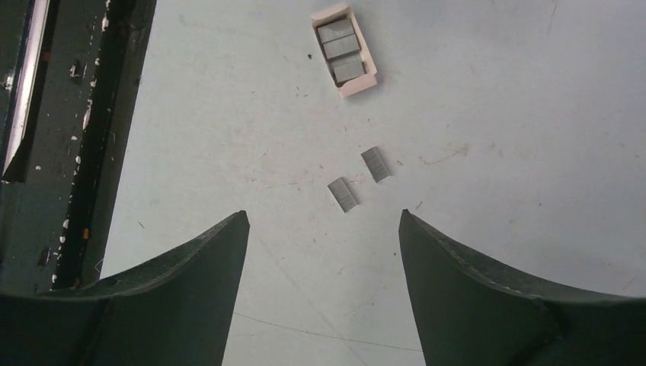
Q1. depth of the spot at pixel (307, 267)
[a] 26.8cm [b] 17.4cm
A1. a

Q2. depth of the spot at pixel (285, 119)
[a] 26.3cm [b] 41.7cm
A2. a

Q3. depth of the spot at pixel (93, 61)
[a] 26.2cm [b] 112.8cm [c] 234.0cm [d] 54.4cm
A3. a

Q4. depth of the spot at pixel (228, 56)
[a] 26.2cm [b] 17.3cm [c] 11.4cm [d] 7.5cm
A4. a

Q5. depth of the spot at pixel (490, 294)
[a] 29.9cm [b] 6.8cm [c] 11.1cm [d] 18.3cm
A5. b

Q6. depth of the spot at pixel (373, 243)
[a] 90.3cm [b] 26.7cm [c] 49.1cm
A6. b

